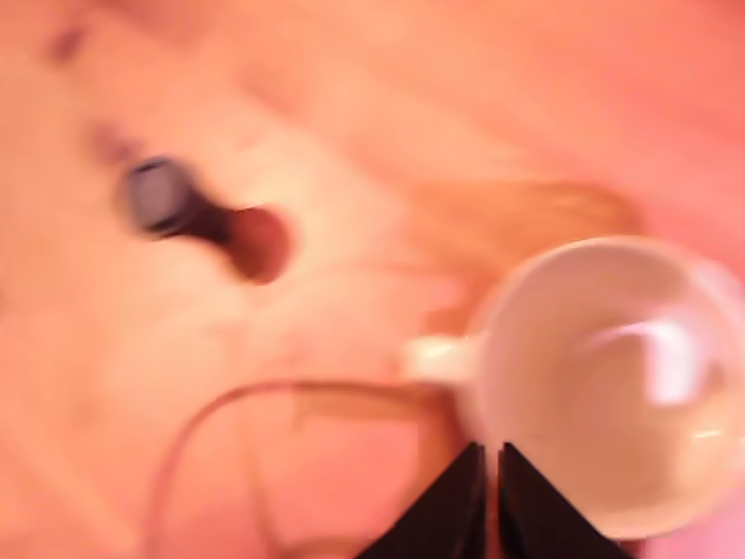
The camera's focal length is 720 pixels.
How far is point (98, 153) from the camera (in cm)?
36.0
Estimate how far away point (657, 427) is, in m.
0.269
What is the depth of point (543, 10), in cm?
31.5
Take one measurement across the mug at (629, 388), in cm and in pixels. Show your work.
Actual size: about 8.2 cm
Opposite edges: (516, 270), (730, 492)
Apparent size = sqrt((730 - 516)^2 + (492 - 270)^2) = 308 px
